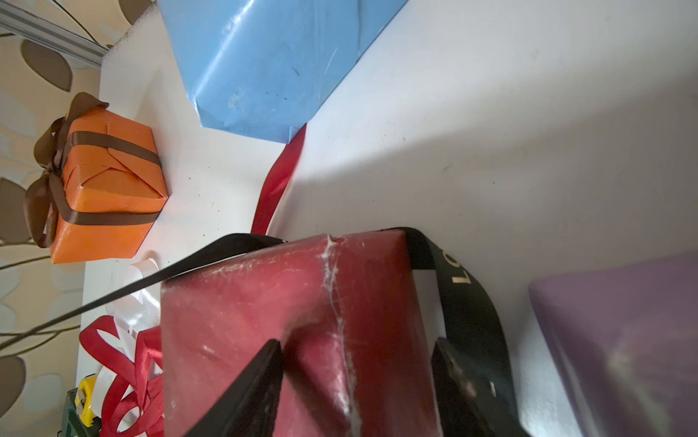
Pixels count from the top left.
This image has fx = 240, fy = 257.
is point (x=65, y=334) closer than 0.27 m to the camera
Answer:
no
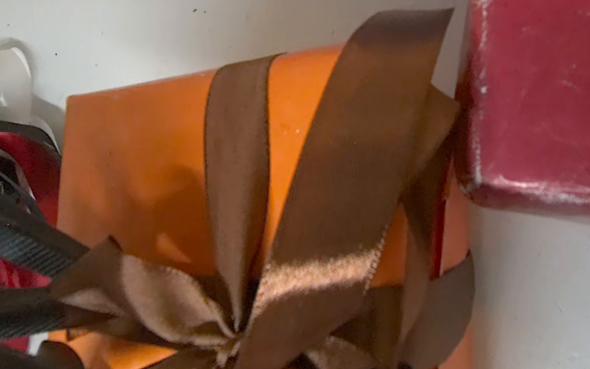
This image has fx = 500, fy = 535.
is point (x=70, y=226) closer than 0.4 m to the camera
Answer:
yes
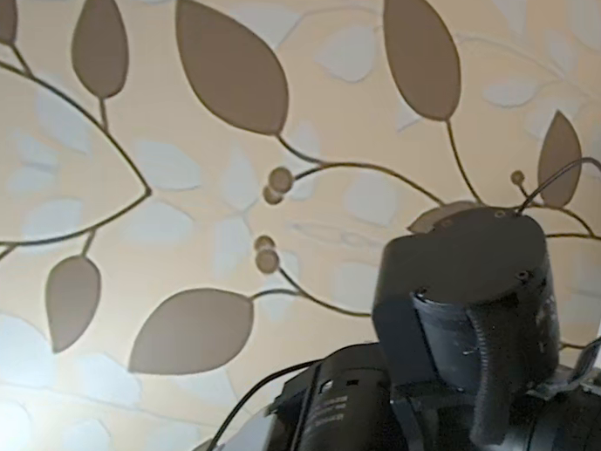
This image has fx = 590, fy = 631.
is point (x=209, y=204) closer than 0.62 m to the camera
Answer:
no
